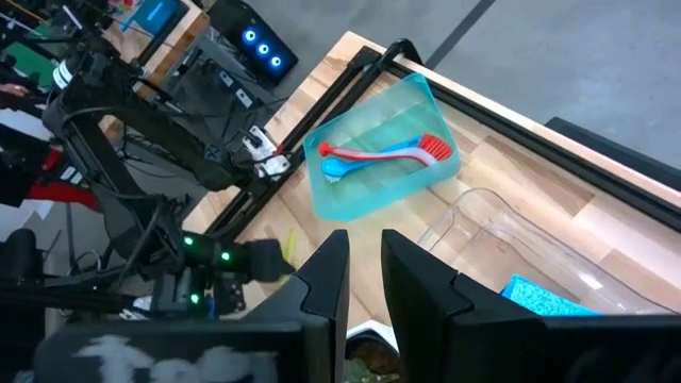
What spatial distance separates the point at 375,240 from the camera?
583 mm

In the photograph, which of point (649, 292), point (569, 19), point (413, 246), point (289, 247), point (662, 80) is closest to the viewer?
point (413, 246)

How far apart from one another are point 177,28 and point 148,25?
0.599 feet

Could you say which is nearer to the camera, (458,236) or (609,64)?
(458,236)

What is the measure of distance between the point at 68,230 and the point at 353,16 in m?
3.170

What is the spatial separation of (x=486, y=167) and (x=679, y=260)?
0.240 meters

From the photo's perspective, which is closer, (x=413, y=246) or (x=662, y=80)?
(x=413, y=246)

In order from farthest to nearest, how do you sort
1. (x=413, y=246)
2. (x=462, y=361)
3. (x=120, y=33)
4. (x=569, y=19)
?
(x=120, y=33)
(x=569, y=19)
(x=413, y=246)
(x=462, y=361)

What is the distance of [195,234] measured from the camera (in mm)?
498

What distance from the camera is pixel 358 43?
2.609 ft

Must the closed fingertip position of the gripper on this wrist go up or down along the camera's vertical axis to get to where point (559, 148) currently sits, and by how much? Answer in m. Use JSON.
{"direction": "up", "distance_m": 0.075}

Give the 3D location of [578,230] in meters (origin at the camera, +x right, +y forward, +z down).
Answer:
(0.307, 0.439, 0.053)

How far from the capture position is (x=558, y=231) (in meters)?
0.450

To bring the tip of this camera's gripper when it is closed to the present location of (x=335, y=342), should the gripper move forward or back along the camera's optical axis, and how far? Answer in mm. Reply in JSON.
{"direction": "back", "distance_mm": 44}

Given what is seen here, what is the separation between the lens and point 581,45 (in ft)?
4.537

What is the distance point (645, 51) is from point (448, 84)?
1.172 metres

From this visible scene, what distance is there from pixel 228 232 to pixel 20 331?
280.7cm

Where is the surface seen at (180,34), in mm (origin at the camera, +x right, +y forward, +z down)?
(-643, 1406, -631)

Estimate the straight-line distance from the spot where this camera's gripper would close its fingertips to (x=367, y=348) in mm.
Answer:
329

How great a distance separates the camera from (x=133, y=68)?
4.746 feet

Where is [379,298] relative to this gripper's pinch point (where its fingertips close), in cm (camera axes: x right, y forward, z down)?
(5.4, 43.3, 15.3)

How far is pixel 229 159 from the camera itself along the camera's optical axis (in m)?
0.675

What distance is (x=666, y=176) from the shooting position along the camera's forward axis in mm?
665

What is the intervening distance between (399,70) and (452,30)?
4.283 ft

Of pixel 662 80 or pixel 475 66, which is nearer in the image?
pixel 662 80

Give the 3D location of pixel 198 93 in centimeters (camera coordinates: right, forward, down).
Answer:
(-97.9, 242.8, -67.4)

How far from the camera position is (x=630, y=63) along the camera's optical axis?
126.4 cm
